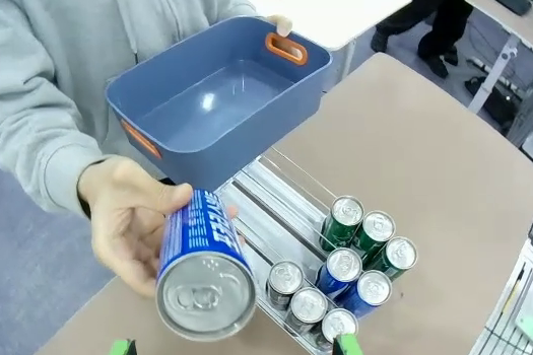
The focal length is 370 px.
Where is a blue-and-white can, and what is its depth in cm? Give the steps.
Position in the image: (341, 270)
Opposite edges: (327, 260), (351, 283)
Size in the image = sqrt((351 - 327)^2 + (283 - 260)^2) = 33 px
Physical size: about 4.8 cm
Distance from the camera = focal length * physical size / size in the image = 370 * 4.8 / 33 = 53.8 cm
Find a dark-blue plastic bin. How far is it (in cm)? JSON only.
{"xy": [212, 100], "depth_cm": 53.4}
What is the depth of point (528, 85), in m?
2.029
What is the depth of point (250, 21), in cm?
51.9
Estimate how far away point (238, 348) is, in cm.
59.8
